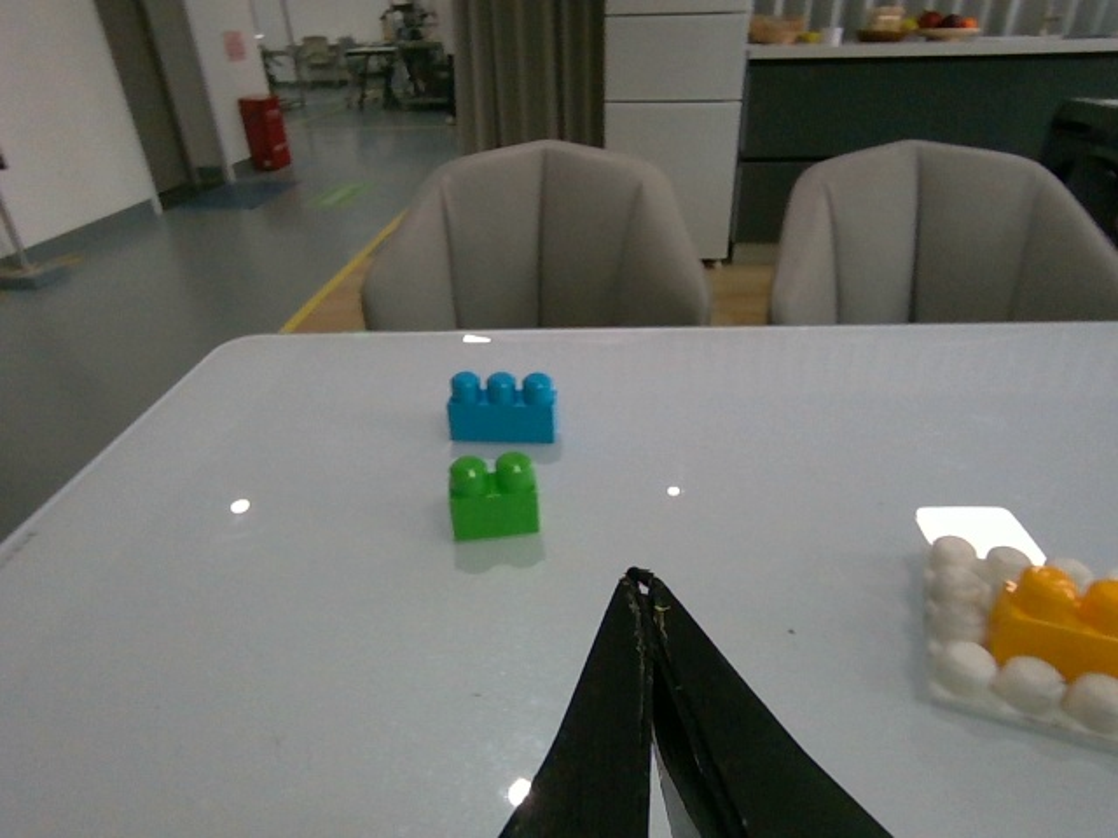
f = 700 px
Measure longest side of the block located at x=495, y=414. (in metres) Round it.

about 0.09 metres

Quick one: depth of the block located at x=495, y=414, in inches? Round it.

about 24 inches

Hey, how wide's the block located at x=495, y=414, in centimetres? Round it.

about 6 centimetres

